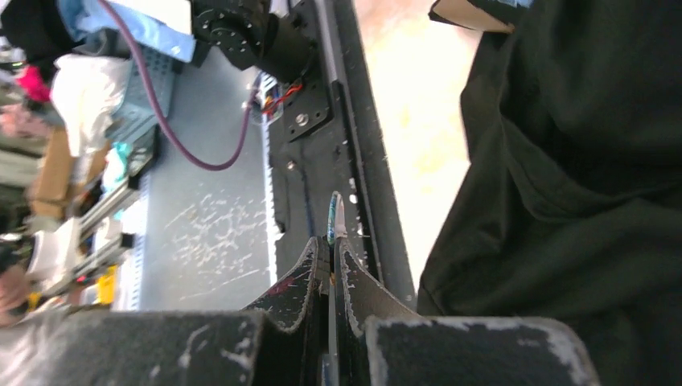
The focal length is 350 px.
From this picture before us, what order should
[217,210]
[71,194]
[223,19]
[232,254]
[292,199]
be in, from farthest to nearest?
[71,194] → [217,210] → [232,254] → [292,199] → [223,19]

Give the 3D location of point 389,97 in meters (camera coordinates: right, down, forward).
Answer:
(0.047, -0.094, 0.336)

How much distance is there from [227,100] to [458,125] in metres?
0.39

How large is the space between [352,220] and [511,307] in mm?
158

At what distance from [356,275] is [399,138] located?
237 mm

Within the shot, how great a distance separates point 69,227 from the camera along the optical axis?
800 millimetres

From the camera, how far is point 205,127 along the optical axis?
22.46 inches

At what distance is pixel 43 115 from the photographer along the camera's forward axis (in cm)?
256.8

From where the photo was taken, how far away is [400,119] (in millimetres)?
323

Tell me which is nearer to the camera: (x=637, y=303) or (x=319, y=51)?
(x=637, y=303)

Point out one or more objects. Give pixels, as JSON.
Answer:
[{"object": "brooch", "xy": [335, 219]}]

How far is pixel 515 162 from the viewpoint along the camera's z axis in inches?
7.82

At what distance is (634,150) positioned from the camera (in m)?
0.16

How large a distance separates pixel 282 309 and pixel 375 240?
24.4cm

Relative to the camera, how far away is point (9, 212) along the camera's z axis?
4.15 metres

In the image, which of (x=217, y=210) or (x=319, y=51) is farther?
(x=217, y=210)

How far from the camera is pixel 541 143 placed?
0.640 ft

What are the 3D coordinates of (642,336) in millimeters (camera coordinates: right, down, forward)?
(159, 74, 181)
